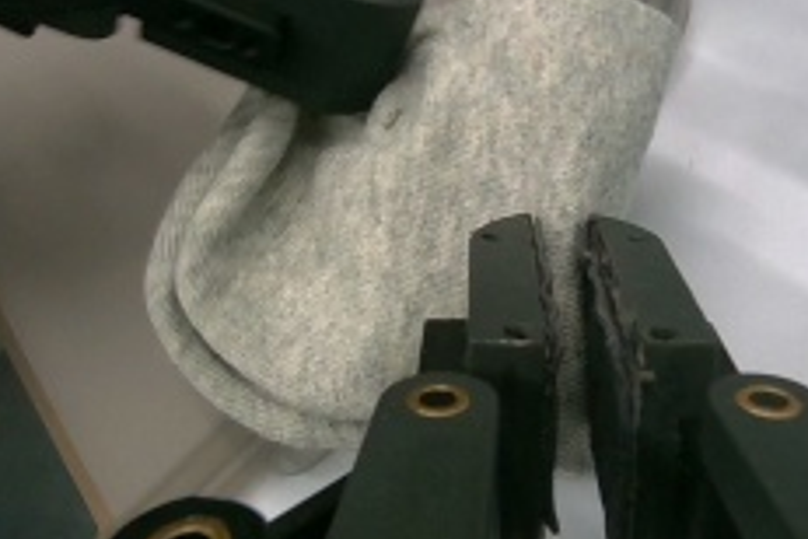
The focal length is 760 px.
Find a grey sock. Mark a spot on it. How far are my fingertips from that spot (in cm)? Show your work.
Where the fingertips would meet: at (554, 275), depth ≈ 11.2 cm
Grey sock: at (330, 204), depth ≈ 10.5 cm
Forward = object depth − fingertip depth = 10.5 − 11.2 = -0.7 cm
Right of the fingertips ≈ -3.1 cm
Down from the fingertips ≈ -1.0 cm
Distance = √(forward² + right² + down²) = √((-0.7)² + (-3.1)² + (-1.0)²) = 3.3 cm
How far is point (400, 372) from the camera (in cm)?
9.6
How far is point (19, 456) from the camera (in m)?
0.149
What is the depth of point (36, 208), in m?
0.192
